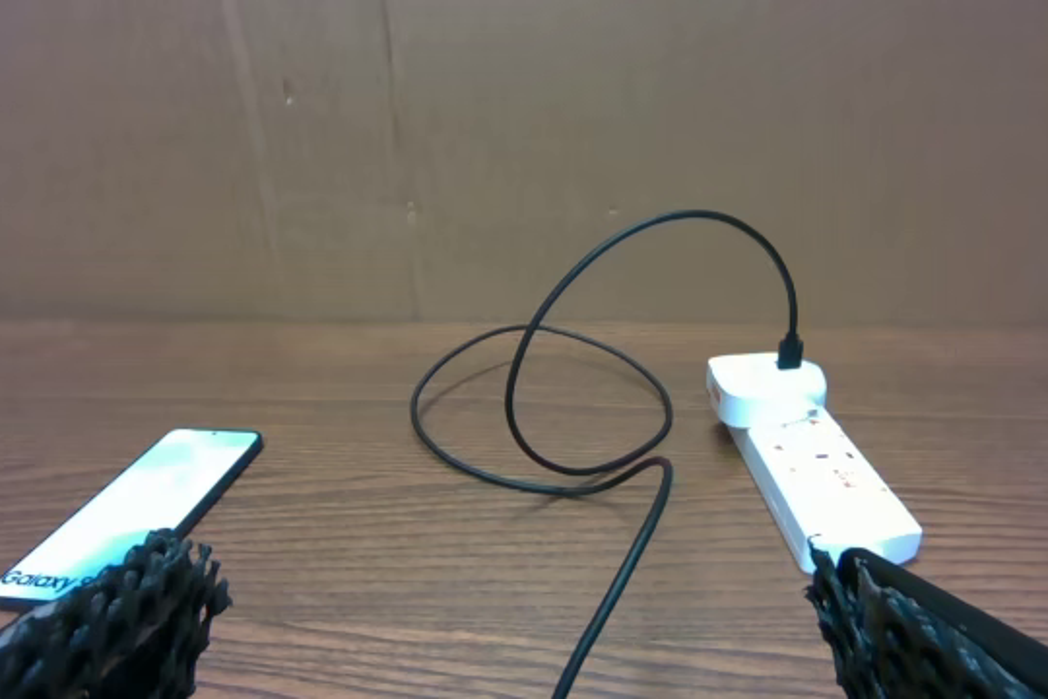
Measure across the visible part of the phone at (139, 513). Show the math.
Actual size ≈ 15.3 cm
Opposite edges: (34, 605), (235, 431)
Size in the image = √((235 − 34)² + (605 − 431)²) = 266 px
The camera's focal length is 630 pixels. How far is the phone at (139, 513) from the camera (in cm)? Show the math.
Depth = focal length × actual size / size in the image = 630 × 15.3 / 266 = 36.2 cm
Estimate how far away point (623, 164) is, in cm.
55.7
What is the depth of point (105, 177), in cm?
61.6
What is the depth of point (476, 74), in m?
0.537
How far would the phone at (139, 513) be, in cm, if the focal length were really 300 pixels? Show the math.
Depth = focal length × actual size / size in the image = 300 × 15.3 / 266 = 17.3 cm
